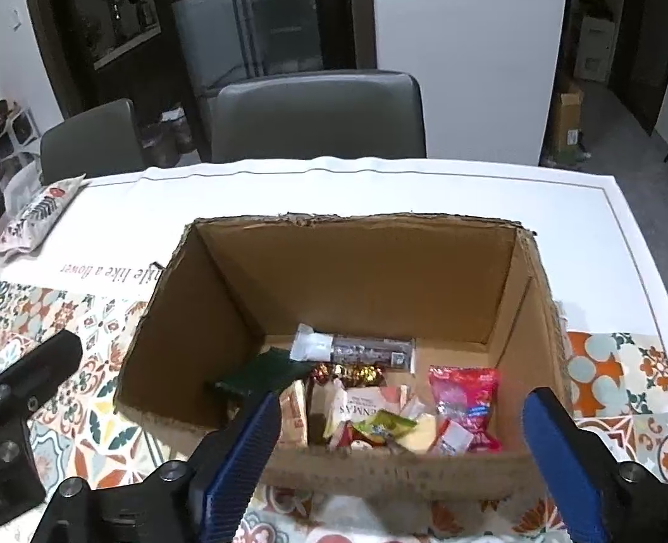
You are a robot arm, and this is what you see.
range to point column 377, row 94 - 57 cm
point column 465, row 293 depth - 28 cm
range to the dark green packet at column 260, row 378 - 30 cm
range offset point column 89, row 122 behind the pink packet at column 463, row 400 - 49 cm
far object point column 605, row 297 vs the open cardboard box at column 346, row 267 - point column 605, row 297
point column 91, row 410 observed depth - 36 cm
camera depth of point column 631, row 187 - 155 cm
